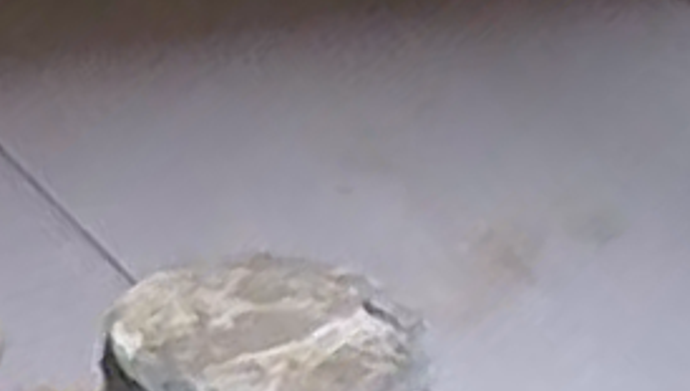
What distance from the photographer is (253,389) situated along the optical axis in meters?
0.48

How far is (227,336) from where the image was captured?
0.51 metres

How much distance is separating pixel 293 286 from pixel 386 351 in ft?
0.15

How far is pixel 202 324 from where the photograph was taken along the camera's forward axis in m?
0.51

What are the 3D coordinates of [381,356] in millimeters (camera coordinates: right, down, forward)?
(12, 54, 505)

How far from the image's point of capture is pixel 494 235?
2.191ft

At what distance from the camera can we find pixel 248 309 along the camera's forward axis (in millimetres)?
521

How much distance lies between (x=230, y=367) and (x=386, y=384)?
0.170 ft

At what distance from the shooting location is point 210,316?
1.699ft

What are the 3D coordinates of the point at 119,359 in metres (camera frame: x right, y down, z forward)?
(-0.074, 0.054, 0.490)

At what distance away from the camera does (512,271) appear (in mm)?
676

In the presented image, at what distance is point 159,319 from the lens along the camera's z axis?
1.678 ft

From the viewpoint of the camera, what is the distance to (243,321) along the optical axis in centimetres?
51.7

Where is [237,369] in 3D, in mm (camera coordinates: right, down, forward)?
(-35, 57, 492)
